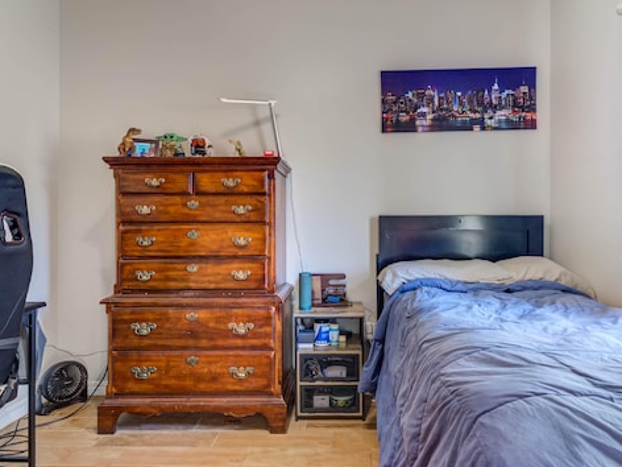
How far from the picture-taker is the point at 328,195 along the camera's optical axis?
265 cm

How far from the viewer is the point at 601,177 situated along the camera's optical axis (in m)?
2.01

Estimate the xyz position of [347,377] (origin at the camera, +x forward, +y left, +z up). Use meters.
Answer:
(2.28, -0.21, -0.80)

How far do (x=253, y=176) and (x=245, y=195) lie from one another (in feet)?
0.37

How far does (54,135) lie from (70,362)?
4.67ft

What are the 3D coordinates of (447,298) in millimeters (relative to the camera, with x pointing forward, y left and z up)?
(1799, -622, -295)

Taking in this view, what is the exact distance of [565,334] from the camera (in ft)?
4.10

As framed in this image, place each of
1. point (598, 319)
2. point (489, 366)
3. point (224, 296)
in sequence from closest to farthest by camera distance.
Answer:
point (489, 366), point (598, 319), point (224, 296)

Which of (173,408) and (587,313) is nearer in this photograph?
(587,313)

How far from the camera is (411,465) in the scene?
108 centimetres

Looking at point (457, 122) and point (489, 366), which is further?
point (457, 122)

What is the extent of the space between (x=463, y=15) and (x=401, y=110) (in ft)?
2.45

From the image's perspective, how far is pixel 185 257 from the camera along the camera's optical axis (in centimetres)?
221

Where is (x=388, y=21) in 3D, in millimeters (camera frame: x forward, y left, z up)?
(2595, -508, 1381)

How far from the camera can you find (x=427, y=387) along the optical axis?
1.08 meters

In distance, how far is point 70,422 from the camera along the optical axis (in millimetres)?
2419

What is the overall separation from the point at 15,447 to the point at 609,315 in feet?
9.19

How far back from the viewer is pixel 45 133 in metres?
2.69

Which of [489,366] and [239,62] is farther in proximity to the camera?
[239,62]

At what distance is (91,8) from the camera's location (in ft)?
9.08

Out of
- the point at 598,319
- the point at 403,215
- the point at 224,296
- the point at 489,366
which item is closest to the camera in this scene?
the point at 489,366

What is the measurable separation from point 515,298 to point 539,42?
1784mm

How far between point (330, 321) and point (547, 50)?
2.24 meters
